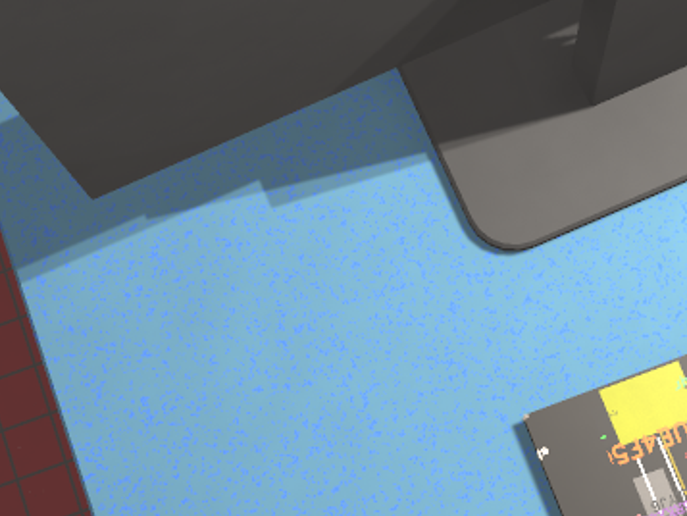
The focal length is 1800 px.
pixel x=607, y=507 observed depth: 90.4 cm
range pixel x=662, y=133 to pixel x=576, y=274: 8.5 cm
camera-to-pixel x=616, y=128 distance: 94.6 cm
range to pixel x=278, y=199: 96.0 cm
